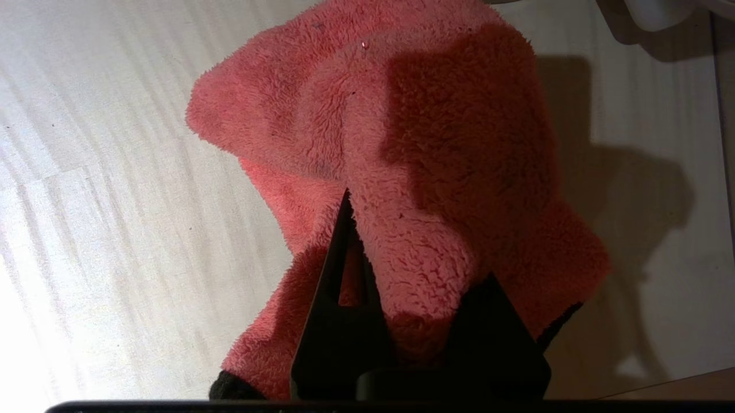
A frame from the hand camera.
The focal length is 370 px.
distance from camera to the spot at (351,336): 0.073 m.
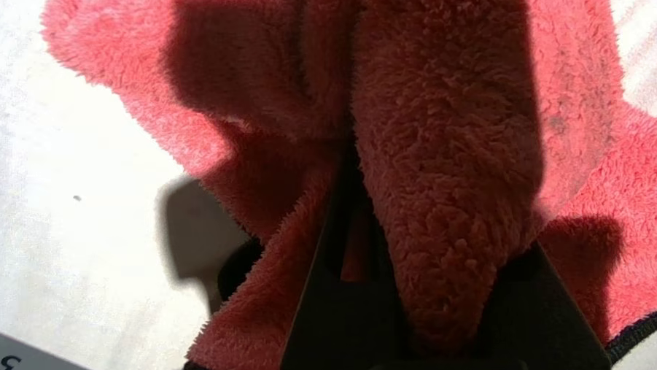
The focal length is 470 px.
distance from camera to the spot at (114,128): 0.135 m.
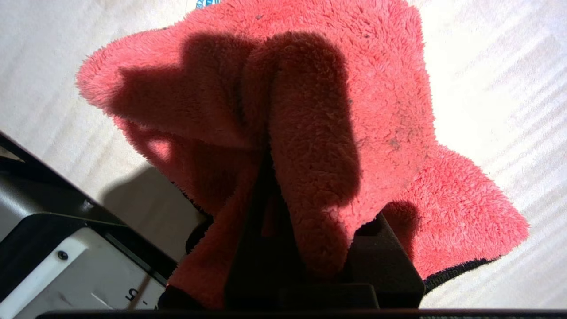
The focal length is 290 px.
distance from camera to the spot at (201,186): 0.119 m.
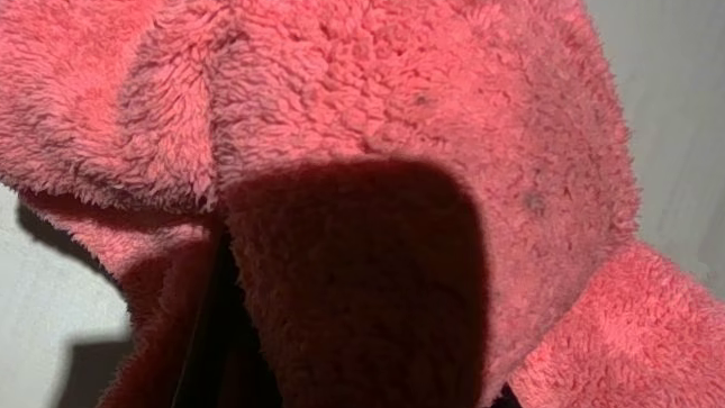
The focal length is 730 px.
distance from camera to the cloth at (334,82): 0.081 m.
